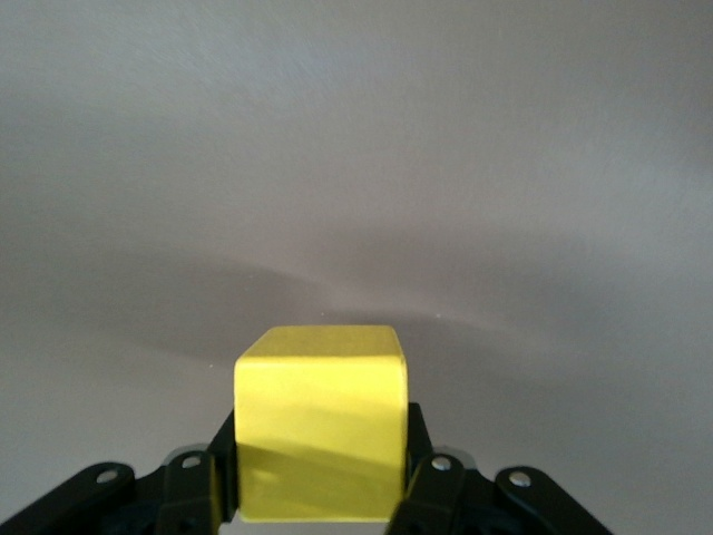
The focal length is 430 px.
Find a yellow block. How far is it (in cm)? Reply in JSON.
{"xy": [323, 396], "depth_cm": 12.4}
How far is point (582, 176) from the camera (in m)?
0.203
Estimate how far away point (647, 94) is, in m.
0.192
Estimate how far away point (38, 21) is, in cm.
19.7
